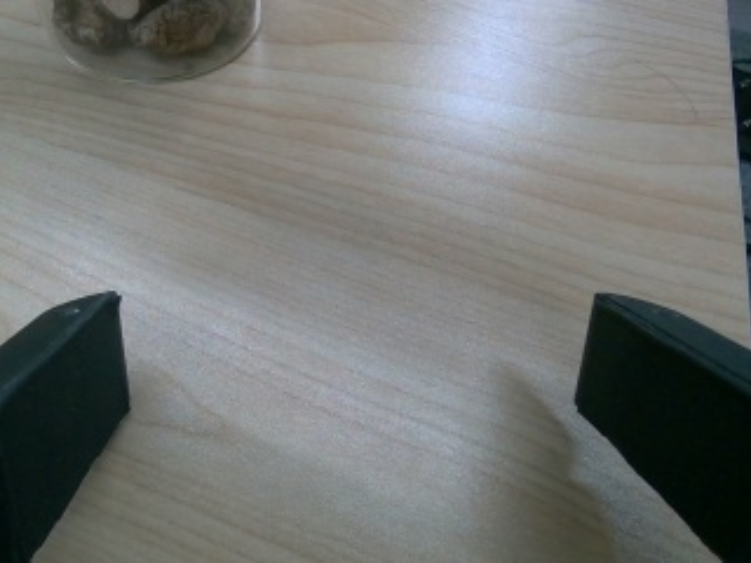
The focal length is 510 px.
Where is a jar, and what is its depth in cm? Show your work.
Location: (132, 41)
Edges: (57, 41), (249, 41)
Span in pixels = 249 − 57 = 192 px
Actual span ≈ 5.3 cm
Distance from the camera = focal length × actual span ÷ span in pixels = 510 × 5.3 ÷ 192 = 14.1 cm
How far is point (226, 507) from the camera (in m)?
0.09
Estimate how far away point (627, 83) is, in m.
0.16
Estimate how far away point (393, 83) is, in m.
0.15
